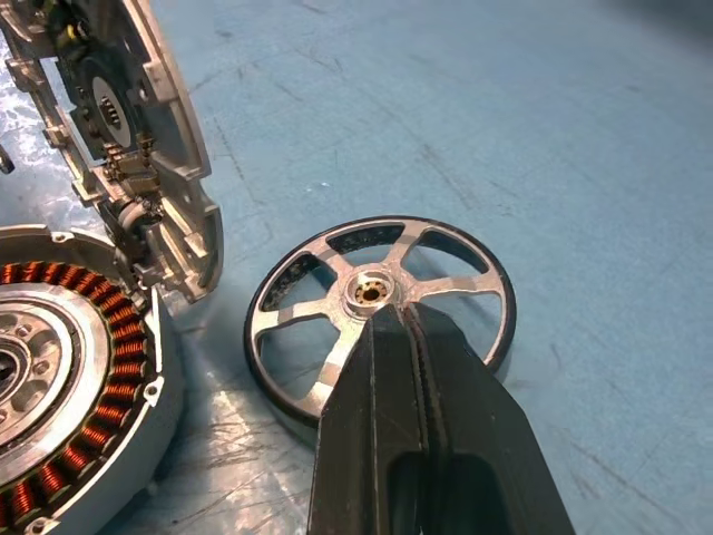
[INFO] distance from camera to the surface at (251,478): 13 centimeters.
[INFO] camera-nearest of the surface at (33,348) and the surface at (475,313): The surface at (33,348).
[INFO] dist the surface at (475,313) to the spoked rotor at pixel (357,305): 7 centimeters.
[INFO] more distant: the surface at (253,342) or the surface at (60,484): The surface at (253,342).
[INFO] the spoked rotor at pixel (357,305) distance from lens: 12 centimeters.
[INFO] range to the surface at (295,175): 20 centimeters.
